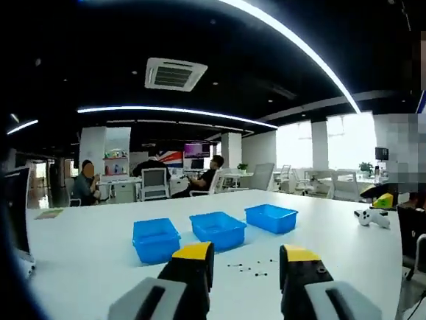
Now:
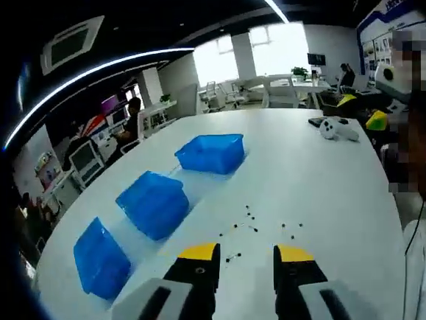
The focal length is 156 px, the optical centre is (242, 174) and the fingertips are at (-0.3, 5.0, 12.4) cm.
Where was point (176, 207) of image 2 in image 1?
[234, 239]
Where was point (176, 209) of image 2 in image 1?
[234, 240]
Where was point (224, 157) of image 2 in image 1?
[279, 223]
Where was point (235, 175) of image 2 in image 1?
[283, 236]
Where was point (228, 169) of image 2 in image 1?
[279, 231]
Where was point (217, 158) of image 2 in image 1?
[274, 221]
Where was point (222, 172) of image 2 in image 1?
[274, 231]
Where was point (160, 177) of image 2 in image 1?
[230, 217]
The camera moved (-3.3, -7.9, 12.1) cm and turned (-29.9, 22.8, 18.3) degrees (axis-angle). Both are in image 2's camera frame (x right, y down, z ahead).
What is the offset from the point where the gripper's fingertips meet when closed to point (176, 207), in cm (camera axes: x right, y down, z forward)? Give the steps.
In image 1: (234, 239)
Lens distortion: small
Corrected for the turn = (234, 239) rotated by (29.9, -22.8, -18.3) degrees = (179, 166)
Shift in y = 166 - 207 = -41 px
Pixels from centre = 166 - 174 = -8 px
Depth = (focal length × move down - pixels from centre × move ahead) / shift = (156 × (-7.9) - (-8) × 12.1) / (-41) = (-1232.4 - (-96.8)) / (-41) = -1135.6 / (-41) = 27.7 cm
Right of the camera ≈ -12.7 cm
Down from the camera ≈ 6.3 cm
From the fingertips = (right, down, depth) - fingertips = (-12.7, 6.3, 27.7) - (-0.3, 5.0, 12.4) = (-12.4, 1.3, 15.3) cm
Is that point where the fingertips would close? no
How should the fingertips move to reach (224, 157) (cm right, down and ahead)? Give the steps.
In image 1: (279, 223)
Lens distortion: too large to triangulate
Estimated depth ≈ 35.3 cm
Right of the camera = (x - centre x) × depth / focal length = (224 - 242) × 35.3 / 156 = -4.1 cm
Down from the camera = (y - centre y) × depth / focal length = (157 - 174) × 35.3 / 156 = -3.8 cm
From the fingertips = (right, down, depth) - fingertips = (-4.1, -3.8, 35.3) - (-0.3, 5.0, 12.4) = (-3.8, -8.8, 22.9) cm
Is that point where the fingertips would close? no
